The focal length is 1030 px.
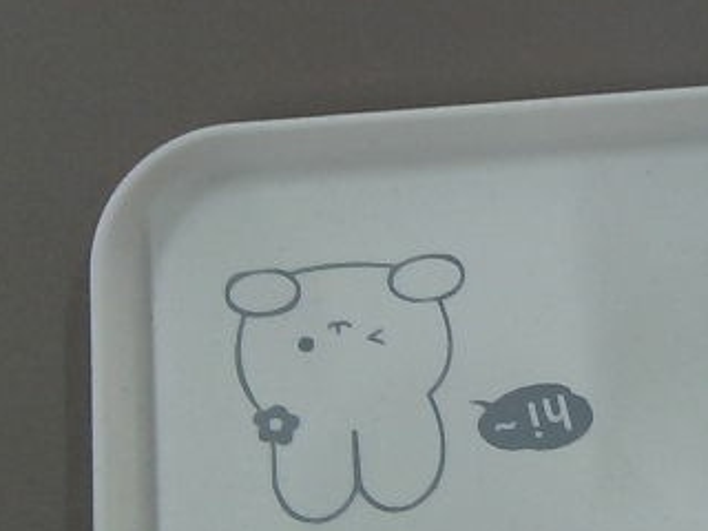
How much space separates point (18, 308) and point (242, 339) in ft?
0.185

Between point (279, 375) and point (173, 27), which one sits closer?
point (279, 375)

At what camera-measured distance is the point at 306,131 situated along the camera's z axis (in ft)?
0.876

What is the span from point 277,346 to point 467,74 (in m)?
0.088

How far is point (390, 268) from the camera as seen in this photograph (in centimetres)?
26.5

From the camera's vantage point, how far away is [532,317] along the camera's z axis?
260mm

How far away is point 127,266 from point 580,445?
12.1cm

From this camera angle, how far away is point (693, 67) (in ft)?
0.888

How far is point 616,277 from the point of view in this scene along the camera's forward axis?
10.28 inches

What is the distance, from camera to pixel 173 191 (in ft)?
0.882

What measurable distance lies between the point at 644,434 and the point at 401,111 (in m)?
0.102

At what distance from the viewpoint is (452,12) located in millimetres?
278

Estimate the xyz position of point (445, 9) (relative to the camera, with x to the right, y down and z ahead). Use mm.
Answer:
(25, -70, 279)

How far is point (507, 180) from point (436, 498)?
0.083m

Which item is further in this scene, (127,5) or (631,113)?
(127,5)

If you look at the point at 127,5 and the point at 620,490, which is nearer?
the point at 620,490

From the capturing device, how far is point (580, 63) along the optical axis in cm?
27.3

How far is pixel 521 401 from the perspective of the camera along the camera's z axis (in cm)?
25.7

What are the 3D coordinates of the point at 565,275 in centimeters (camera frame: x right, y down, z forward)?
(5.4, 0.3, 26.2)

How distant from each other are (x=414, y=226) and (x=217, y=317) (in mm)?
55

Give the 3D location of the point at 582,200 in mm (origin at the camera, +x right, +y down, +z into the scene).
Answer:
(60, -17, 265)
